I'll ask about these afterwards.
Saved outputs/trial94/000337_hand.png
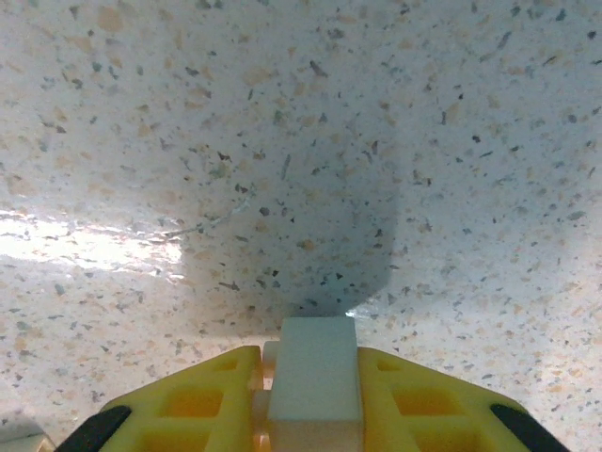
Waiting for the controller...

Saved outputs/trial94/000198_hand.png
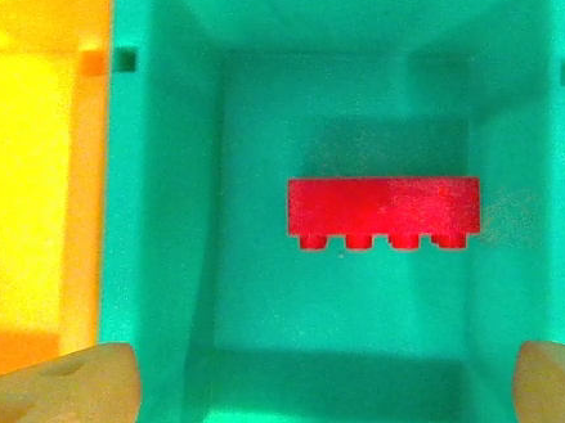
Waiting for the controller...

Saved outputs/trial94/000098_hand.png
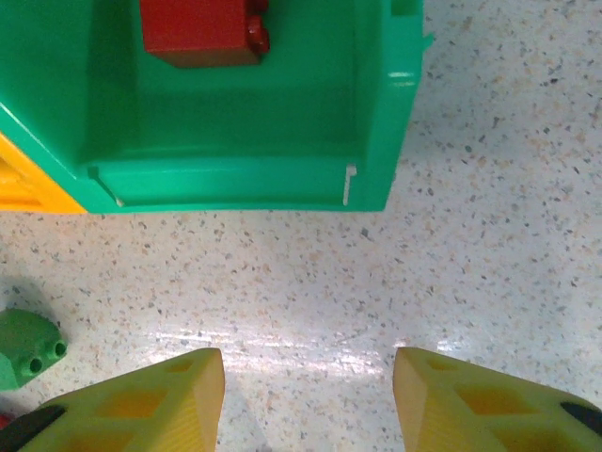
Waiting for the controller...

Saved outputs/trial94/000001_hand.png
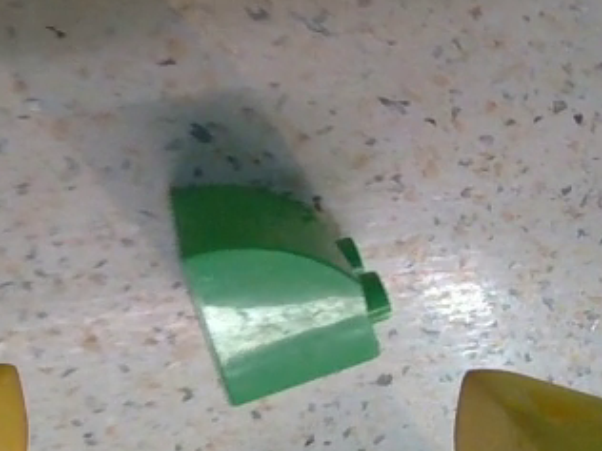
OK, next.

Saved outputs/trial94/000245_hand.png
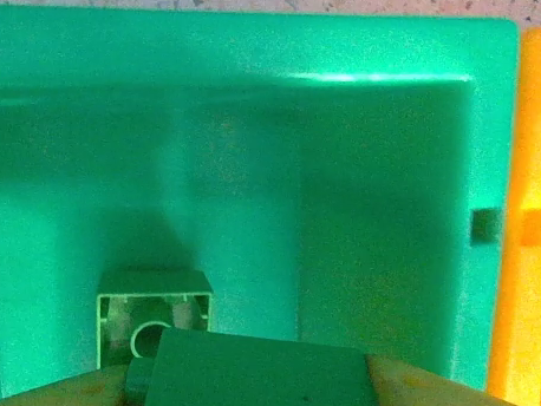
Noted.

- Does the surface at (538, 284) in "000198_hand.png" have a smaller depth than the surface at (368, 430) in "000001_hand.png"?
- Yes
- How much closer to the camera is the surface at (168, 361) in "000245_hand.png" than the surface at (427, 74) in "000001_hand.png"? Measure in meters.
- 0.070 metres
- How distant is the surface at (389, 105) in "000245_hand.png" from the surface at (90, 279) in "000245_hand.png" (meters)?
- 0.098 metres
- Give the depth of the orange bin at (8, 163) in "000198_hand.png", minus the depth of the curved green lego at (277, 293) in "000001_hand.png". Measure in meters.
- 0.088 metres
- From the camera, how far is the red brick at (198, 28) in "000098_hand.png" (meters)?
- 0.131 metres
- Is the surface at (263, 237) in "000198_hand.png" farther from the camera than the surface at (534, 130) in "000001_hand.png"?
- Yes
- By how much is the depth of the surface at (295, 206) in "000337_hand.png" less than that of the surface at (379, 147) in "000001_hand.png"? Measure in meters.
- 0.069 metres
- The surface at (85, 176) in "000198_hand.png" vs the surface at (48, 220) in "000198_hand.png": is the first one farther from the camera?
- No
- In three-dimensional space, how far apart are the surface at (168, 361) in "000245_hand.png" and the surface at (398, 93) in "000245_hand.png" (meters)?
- 0.068 metres
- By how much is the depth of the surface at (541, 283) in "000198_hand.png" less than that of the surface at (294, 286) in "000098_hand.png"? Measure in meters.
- 0.060 metres
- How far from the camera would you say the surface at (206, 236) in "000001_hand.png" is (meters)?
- 0.130 metres
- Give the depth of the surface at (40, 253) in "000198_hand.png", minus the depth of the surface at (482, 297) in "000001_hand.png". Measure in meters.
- 0.038 metres
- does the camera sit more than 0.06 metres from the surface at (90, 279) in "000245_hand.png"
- Yes
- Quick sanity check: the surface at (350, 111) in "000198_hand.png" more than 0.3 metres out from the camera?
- No
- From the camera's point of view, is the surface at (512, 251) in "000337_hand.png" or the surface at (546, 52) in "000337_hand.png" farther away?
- The surface at (512, 251) in "000337_hand.png"
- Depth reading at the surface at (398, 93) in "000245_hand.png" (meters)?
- 0.093 metres
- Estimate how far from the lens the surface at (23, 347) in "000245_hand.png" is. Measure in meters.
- 0.133 metres
